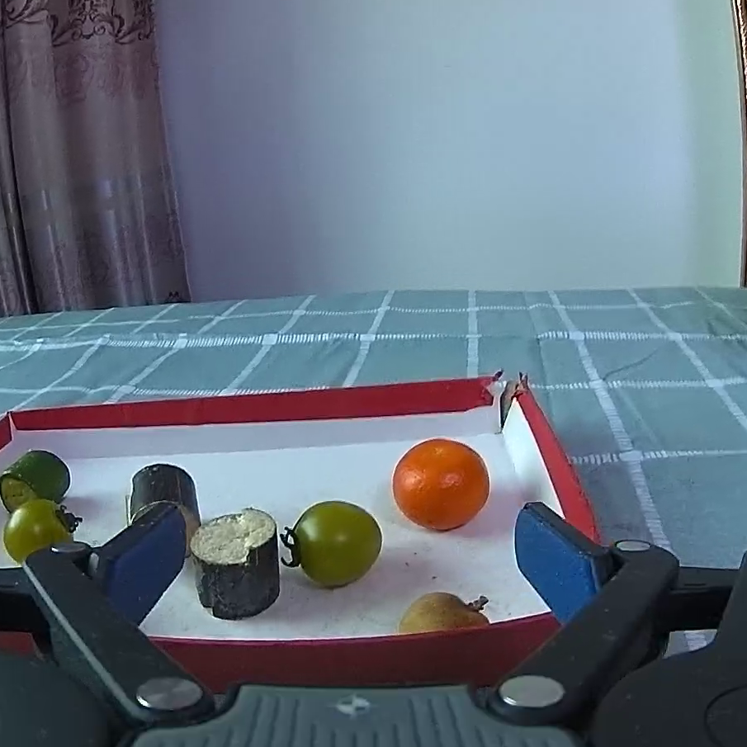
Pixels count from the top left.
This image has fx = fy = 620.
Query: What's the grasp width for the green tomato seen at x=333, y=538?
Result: 3.4 cm
